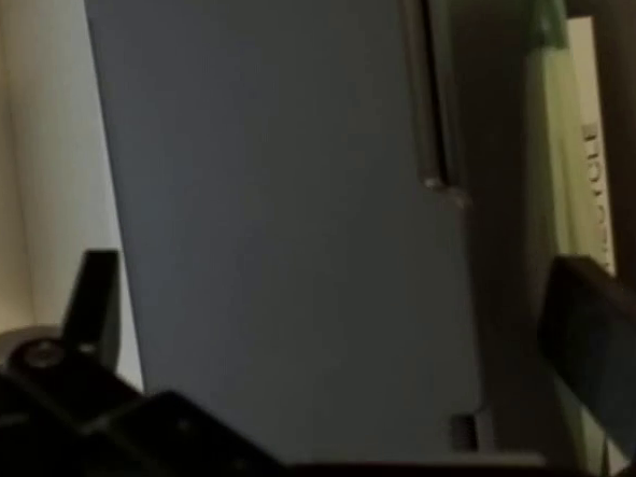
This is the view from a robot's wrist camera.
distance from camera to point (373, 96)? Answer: Judging by eye, point (373, 96) is 17.9 centimeters from the camera.
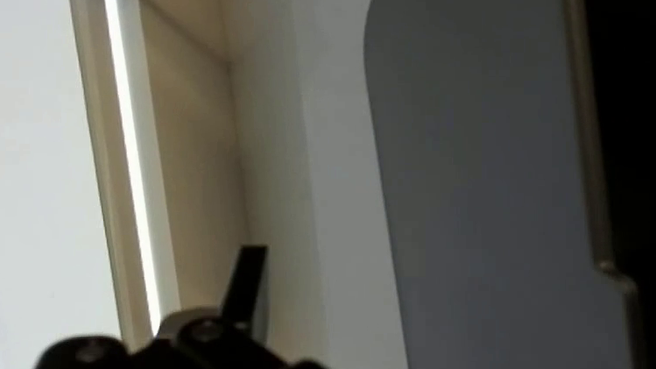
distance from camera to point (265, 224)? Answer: Judging by eye, point (265, 224) is 78.2 centimeters from the camera.
